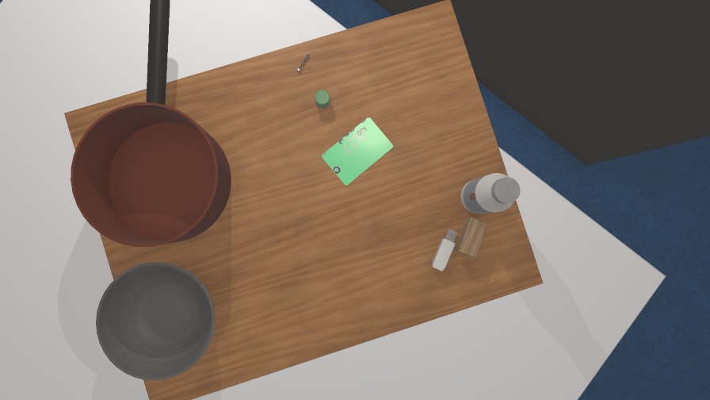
is the spot at pixel (358, 119) further away than 20 inches from cam

yes

Distance of the card near (357, 151) from the lens in inches? Reply in plain English.

The photo places the card near (357, 151) at a depth of 28.6 inches.

The spot at pixel (363, 282) is how far from the camera in inches? Reply in plain English.

In this image, the depth of the spot at pixel (363, 282) is roughly 28.3 inches.

